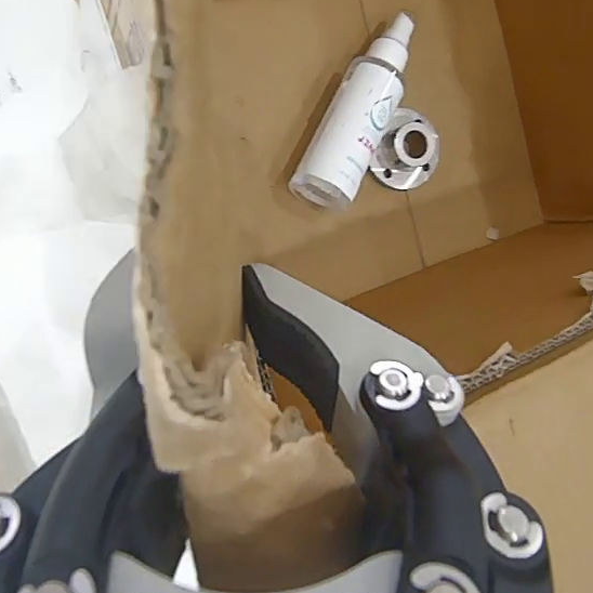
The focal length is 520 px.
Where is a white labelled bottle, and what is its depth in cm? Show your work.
Position in the image: (333, 165)
Edges: (335, 95), (389, 123)
Size in the image = sqrt((389 - 335)^2 + (123 - 95)^2) = 61 px
True size ≈ 3.8 cm
Depth = focal length * true size / size in the image = 520 * 3.8 / 61 = 32.4 cm
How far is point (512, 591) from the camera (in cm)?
6.6
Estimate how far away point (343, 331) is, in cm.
10.4
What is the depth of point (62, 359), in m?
0.316
